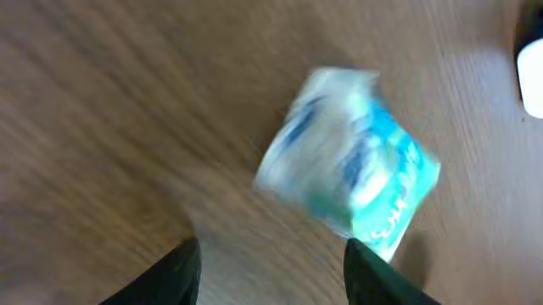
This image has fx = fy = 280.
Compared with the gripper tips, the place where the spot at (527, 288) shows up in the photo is lower.
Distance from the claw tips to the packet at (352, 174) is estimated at 0.04 m.
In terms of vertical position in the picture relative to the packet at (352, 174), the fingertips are further down.
